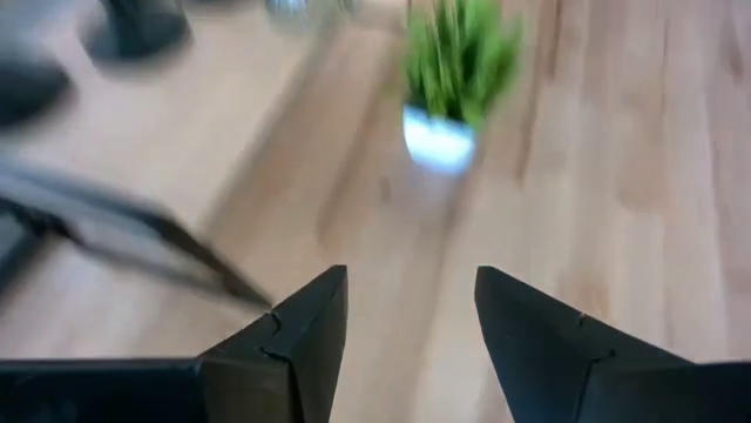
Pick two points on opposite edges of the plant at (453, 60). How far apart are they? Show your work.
Real span ~ 8.5 cm
Endpoints: (407, 56), (517, 66)
Span in the image = sqrt((517 - 407)**2 + (66 - 56)**2) = 110 px
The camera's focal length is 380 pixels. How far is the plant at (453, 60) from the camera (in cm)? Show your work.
Depth = focal length * real span / span in the image = 380 * 8.5 / 110 = 29.4 cm
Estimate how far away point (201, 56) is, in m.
0.243
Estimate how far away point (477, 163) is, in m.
0.378
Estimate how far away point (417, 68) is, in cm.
30.0
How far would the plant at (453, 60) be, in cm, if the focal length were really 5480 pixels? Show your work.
Depth = focal length * real span / span in the image = 5480 * 8.5 / 110 = 423.5 cm
